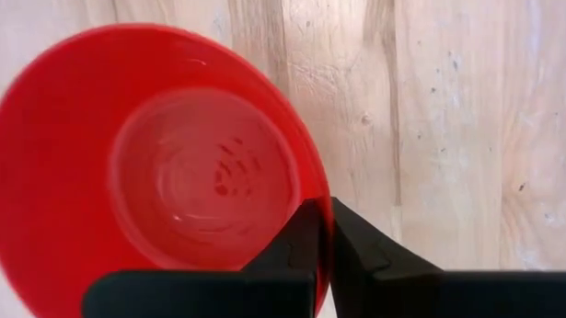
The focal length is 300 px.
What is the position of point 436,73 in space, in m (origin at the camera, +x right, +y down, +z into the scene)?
(0.066, -0.037, 0.125)

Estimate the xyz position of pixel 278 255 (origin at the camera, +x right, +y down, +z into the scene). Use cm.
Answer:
(-0.1, 2.1, 6.4)

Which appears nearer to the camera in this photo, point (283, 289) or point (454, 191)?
point (283, 289)

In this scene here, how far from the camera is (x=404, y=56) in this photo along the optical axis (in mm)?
124

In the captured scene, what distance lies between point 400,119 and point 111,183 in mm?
129

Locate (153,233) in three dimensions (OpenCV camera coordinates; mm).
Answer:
(-59, 34, 135)

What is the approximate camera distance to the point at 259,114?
11.9 cm

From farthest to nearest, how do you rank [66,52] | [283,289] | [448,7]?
[448,7], [66,52], [283,289]

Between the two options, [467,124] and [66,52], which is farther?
[467,124]

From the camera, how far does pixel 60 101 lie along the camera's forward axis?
108 millimetres

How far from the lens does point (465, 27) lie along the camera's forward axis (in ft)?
0.397

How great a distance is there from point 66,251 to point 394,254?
12.2 cm

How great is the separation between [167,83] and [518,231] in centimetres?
17.4

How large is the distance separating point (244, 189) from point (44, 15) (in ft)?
0.354

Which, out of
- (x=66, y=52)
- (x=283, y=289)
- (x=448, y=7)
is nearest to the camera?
(x=283, y=289)

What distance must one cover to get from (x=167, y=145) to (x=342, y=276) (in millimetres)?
91

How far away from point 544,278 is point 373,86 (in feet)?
0.340

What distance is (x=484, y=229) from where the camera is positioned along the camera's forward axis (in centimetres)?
14.0

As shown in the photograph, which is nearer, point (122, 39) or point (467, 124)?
point (122, 39)

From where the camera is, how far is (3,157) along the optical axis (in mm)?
101

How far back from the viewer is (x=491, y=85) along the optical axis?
12.6 centimetres

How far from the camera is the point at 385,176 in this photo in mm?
134

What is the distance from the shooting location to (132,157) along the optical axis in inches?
5.08
